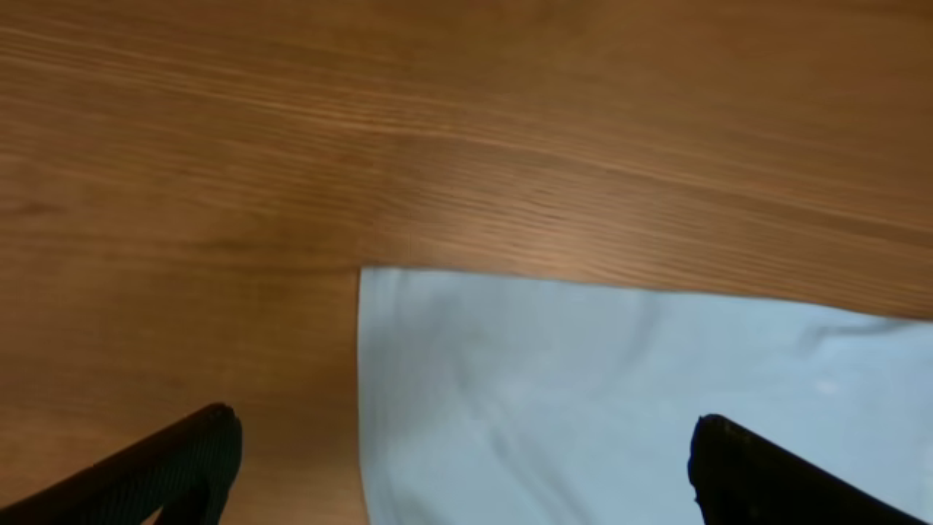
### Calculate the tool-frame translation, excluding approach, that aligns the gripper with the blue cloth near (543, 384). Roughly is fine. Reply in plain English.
Shift 0.05 m right and 0.12 m down.

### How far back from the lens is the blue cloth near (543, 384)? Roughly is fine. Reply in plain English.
About 0.29 m.

